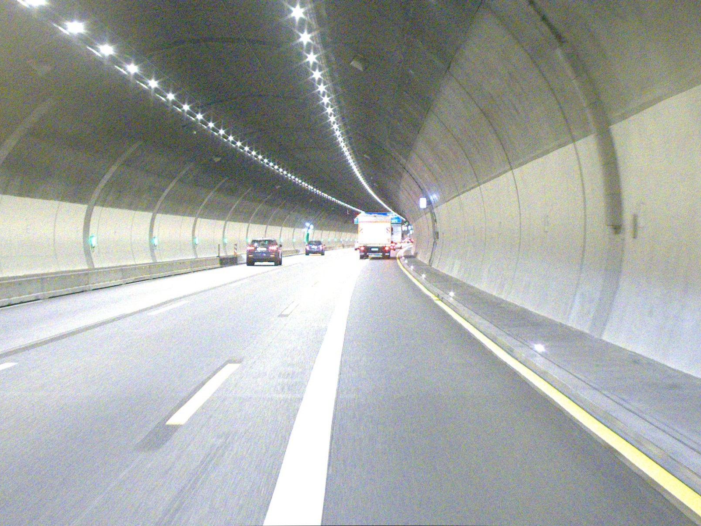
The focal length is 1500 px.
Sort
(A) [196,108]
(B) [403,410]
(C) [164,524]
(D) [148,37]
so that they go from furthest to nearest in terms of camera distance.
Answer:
(A) [196,108] → (D) [148,37] → (B) [403,410] → (C) [164,524]

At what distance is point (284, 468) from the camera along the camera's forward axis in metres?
10.0

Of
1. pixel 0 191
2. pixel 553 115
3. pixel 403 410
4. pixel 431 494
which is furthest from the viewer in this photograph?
pixel 0 191

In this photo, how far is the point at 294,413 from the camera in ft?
43.3

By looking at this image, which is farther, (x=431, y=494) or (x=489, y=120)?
(x=489, y=120)

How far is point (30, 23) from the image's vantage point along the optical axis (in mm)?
39655

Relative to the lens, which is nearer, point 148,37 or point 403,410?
point 403,410

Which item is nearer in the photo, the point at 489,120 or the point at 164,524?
the point at 164,524

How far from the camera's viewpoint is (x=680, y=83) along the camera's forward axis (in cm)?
1659

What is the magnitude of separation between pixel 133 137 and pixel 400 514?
5935 cm

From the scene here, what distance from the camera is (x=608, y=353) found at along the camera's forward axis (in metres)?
18.5

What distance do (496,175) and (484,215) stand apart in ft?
26.5

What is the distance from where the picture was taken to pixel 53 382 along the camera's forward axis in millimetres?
15759

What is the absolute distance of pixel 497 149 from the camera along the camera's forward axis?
125ft

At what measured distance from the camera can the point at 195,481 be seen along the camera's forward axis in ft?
31.3

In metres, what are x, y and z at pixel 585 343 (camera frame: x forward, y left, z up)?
(20.09, -3.14, -1.07)

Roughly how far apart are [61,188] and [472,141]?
2286cm

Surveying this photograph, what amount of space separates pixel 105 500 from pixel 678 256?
415 inches

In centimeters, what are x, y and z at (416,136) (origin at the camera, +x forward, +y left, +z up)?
(6303, -276, 530)

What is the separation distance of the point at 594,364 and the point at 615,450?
6.46 meters

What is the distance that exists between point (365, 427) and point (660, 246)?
7.95 m

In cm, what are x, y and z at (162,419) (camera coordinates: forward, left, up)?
(1264, 158, -130)

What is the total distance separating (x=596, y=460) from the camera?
10466 mm
